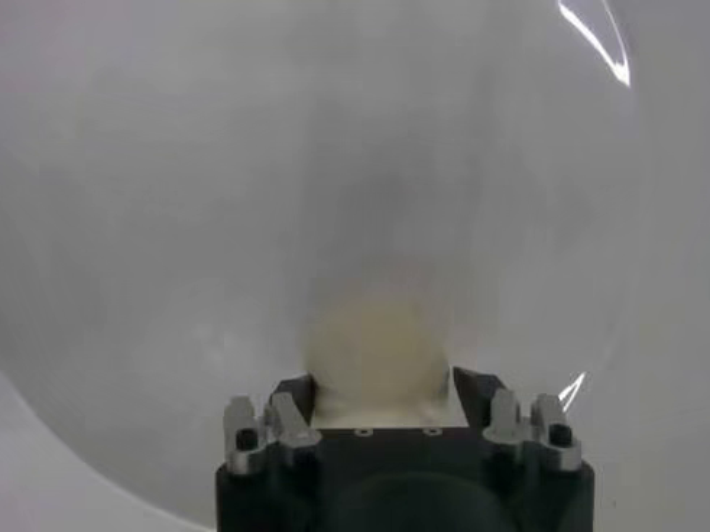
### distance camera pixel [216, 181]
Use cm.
about 20.9 centimetres

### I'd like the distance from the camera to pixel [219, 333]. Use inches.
about 8.5 inches

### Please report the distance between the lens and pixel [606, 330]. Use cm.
about 26.5 centimetres

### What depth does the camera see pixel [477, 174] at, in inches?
about 9.4 inches

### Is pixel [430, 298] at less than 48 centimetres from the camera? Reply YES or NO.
YES

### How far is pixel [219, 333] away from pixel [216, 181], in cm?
about 6.7 centimetres

